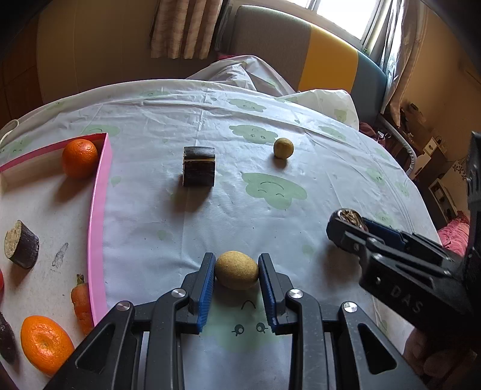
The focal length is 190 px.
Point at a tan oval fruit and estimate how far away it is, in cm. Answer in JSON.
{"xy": [237, 270], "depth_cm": 10.7}
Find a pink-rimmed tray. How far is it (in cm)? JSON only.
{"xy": [98, 222], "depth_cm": 10.4}
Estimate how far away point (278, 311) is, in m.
0.070
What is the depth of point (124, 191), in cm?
14.0
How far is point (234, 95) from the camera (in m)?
0.298
